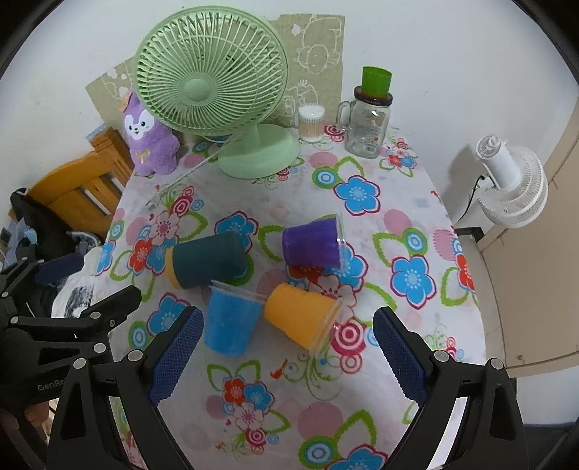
### Depth reading at the surface at (x=171, y=312)?
A. 164 mm
B. 303 mm
B

### Depth reading at the surface at (x=205, y=223)?
A. 669 mm
B. 1196 mm
C. 209 mm
D. 374 mm
D

### Depth reading at the surface at (x=197, y=257)?
A. 955 mm
B. 284 mm
C. 521 mm
B

### Depth reading at the surface at (x=285, y=276)?
A. 319 mm
B. 488 mm
A

### Depth reading at the surface at (x=433, y=178)?
A. 324 mm
B. 77 mm
C. 665 mm
D. 158 mm
C

### Depth reading at the surface at (x=397, y=88)?
A. 591 mm
B. 391 mm
B

